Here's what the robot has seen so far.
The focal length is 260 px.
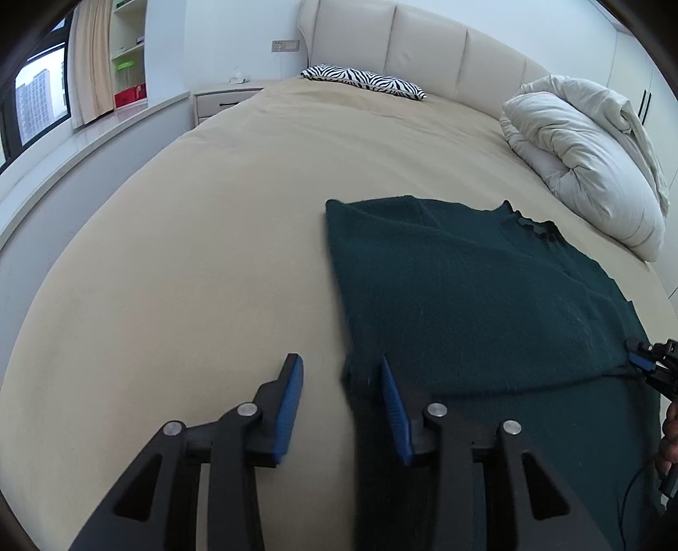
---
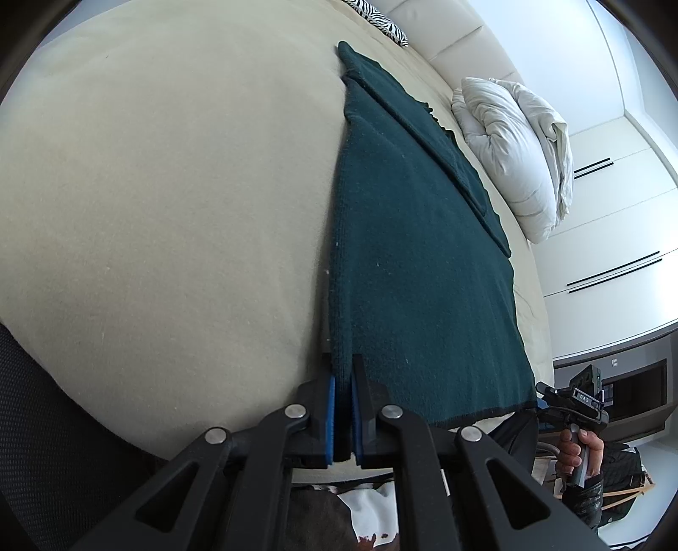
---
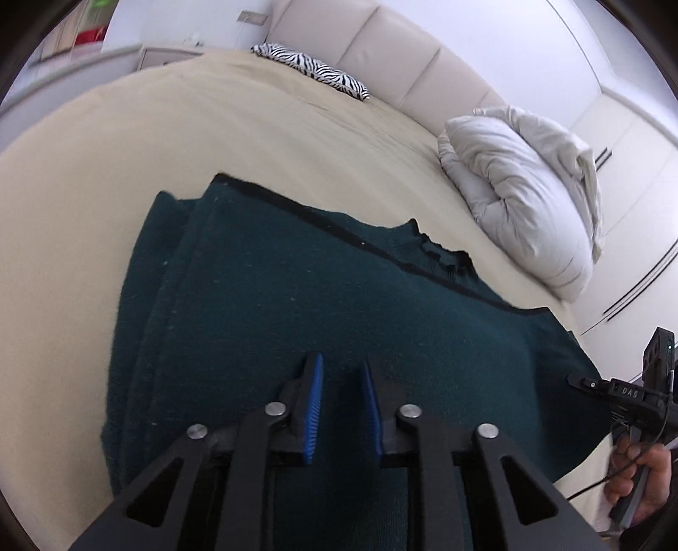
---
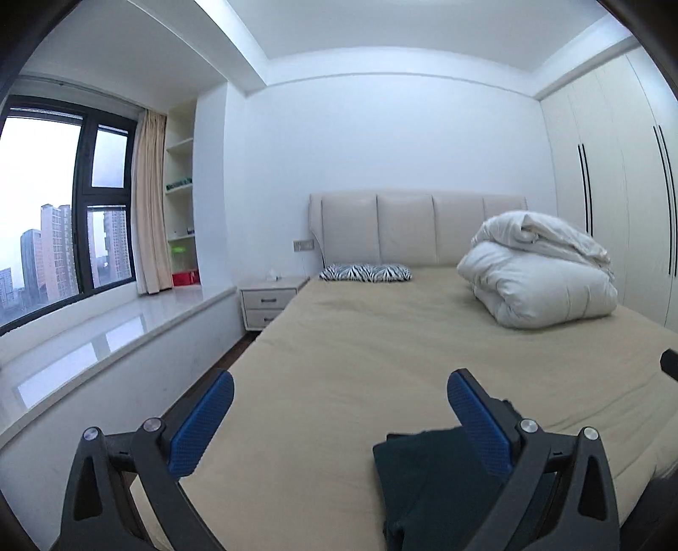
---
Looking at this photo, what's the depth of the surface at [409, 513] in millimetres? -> 204 mm
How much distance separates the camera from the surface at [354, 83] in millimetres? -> 1714 mm
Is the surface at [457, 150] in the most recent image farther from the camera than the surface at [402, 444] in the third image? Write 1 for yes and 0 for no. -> 1
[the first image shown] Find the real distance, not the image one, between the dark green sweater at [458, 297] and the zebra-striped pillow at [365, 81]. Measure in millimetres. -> 1186 mm
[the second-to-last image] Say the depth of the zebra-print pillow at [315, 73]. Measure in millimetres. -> 796 mm
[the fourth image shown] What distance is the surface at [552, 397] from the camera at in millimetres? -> 363 mm
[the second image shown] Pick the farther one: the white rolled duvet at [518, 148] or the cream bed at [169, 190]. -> the white rolled duvet
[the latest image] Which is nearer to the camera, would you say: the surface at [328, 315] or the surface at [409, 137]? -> the surface at [328, 315]
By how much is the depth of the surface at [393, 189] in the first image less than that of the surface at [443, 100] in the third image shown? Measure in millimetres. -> 896 mm
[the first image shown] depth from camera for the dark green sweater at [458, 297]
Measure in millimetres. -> 157 mm
